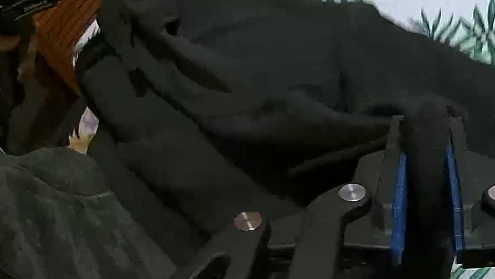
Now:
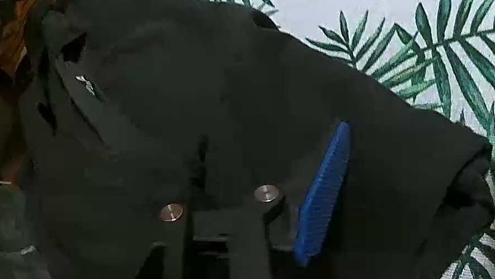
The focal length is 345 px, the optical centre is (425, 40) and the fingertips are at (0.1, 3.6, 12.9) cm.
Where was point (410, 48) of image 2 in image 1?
[471, 33]
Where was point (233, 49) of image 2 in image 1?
[355, 24]
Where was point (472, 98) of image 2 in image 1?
out of view
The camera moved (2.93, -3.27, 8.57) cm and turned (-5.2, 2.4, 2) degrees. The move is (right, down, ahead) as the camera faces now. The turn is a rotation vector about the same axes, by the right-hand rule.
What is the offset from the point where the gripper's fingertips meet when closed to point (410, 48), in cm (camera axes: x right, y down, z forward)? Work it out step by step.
Match in image 1: (471, 33)
Lens distortion: small
Corrected for the turn = (471, 33) rotated by (5.2, -2.4, -2) degrees = (456, 0)
Shift in y = 0 - 48 = -48 px
Pixels from centre = 0 - 40 = -40 px
Depth = (focal length * move down - pixels from centre * move ahead) / shift = (345 * (-3.27) - (-40) * 8.57) / (-48) = (-1128.15 - (-342.8)) / (-48) = -785.35 / (-48) = 16.4 cm
Right of the camera = (x - centre x) * depth / focal length = (410 - 425) * 16.4 / 345 = -0.7 cm
Down from the camera = (y - centre y) * depth / focal length = (48 - 40) * 16.4 / 345 = 0.4 cm
Offset = (right, down, depth) - fingertips = (-0.7, 0.4, 16.4) - (0.1, 3.6, 12.9) = (-0.8, -3.2, 3.5) cm
Would the fingertips close on that exact spot? no
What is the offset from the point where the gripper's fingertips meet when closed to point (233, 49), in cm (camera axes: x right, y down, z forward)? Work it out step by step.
Match in image 1: (355, 24)
Lens distortion: too large to triangulate
Depth by eye ~ 15.5 cm
Right of the camera ~ -9.7 cm
Down from the camera ~ 0.4 cm
Offset = (right, down, depth) - fingertips = (-9.7, 0.4, 15.5) - (0.1, 3.6, 12.9) = (-9.8, -3.2, 2.6) cm
Would the fingertips close on that exact spot? no
